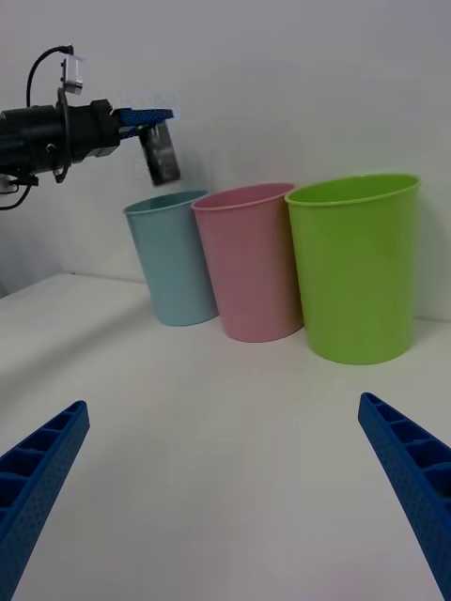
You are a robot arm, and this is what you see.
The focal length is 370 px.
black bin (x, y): Not in the image
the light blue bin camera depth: 60.3 cm
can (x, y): (161,156)
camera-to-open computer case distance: No open computer case in view
